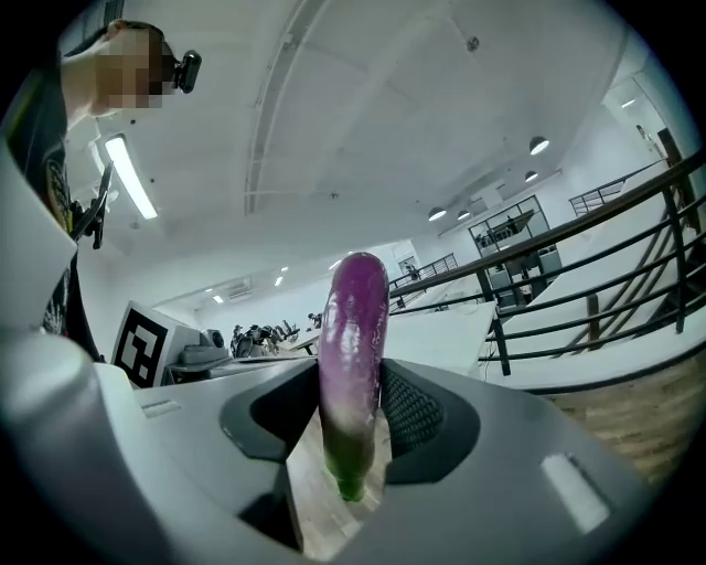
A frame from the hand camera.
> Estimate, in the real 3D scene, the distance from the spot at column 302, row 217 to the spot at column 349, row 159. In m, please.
1.692m
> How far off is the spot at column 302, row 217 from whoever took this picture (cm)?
376.6cm
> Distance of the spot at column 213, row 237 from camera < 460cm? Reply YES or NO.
YES
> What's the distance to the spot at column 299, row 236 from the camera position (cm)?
377.8cm
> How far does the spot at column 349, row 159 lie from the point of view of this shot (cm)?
307.1cm
